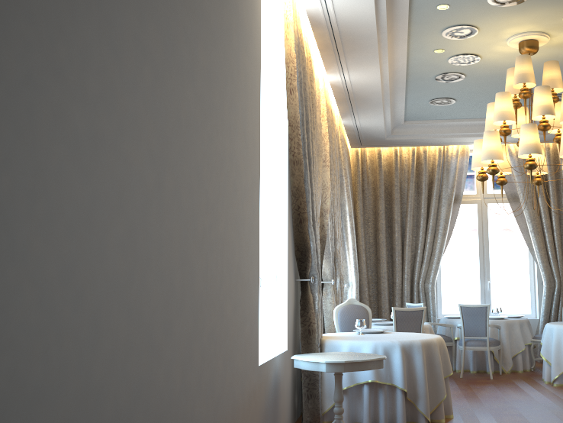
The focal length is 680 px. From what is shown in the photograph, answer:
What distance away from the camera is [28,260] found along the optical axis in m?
2.01

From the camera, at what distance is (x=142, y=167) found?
2.90 m

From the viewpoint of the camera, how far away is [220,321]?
4100 mm

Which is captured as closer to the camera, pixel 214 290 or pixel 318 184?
pixel 214 290

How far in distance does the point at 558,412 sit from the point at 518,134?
3.38 metres

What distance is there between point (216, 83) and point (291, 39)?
272 cm

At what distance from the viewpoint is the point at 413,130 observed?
1215 centimetres

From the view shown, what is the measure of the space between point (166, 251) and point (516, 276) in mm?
17338

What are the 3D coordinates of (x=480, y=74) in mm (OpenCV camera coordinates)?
(2798, -1922, 9315)

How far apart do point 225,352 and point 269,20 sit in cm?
388

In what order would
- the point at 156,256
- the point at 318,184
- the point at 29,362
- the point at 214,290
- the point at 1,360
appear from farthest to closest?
the point at 318,184 → the point at 214,290 → the point at 156,256 → the point at 29,362 → the point at 1,360

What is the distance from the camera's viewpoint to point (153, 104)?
3.04 m

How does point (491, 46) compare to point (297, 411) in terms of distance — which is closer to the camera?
point (297, 411)

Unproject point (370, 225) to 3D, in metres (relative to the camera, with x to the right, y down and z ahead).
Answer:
(1.73, 0.27, 13.09)

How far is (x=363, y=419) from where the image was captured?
662 centimetres

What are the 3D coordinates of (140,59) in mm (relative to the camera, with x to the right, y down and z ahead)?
(-593, -641, 2894)

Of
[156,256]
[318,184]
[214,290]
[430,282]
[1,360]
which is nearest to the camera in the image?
[1,360]

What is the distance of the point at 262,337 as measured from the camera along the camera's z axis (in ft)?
21.6

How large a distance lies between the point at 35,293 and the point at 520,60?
688 cm

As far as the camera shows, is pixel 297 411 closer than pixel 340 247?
Yes

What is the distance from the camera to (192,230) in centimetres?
358

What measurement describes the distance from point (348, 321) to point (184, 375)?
17.1 feet

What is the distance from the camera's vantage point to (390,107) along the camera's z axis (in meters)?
10.6
